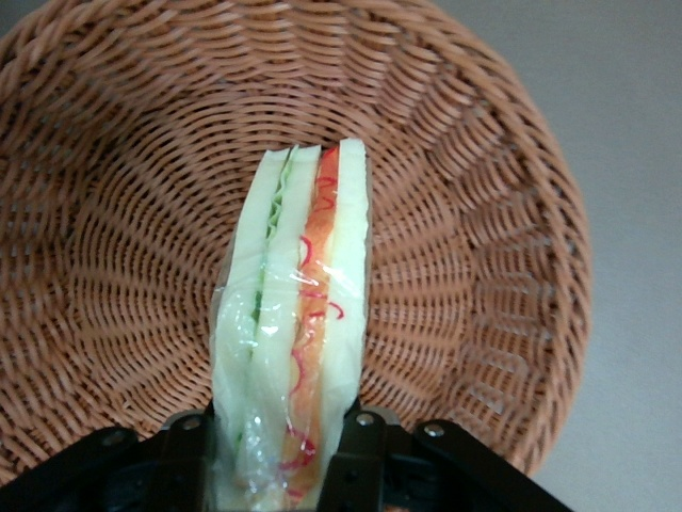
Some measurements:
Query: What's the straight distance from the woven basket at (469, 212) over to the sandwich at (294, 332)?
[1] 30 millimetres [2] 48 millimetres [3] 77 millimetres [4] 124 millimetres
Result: [4]
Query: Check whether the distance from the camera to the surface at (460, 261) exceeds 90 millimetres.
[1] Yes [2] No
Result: [1]
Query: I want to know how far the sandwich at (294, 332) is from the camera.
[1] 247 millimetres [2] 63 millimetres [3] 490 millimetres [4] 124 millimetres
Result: [4]
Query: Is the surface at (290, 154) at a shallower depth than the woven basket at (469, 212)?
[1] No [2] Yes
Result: [2]
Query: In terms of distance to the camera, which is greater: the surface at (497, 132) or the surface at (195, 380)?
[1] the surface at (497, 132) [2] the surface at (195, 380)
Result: [2]
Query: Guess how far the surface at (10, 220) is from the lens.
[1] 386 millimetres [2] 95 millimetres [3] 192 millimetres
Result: [3]
